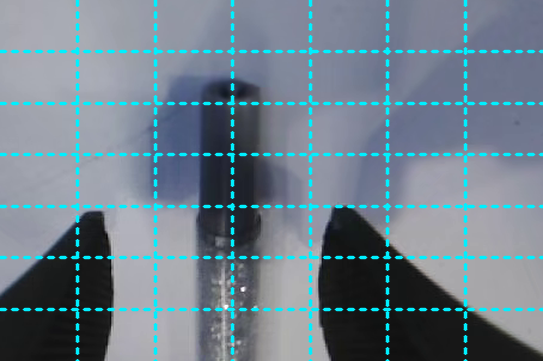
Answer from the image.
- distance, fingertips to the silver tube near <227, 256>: 0.3in
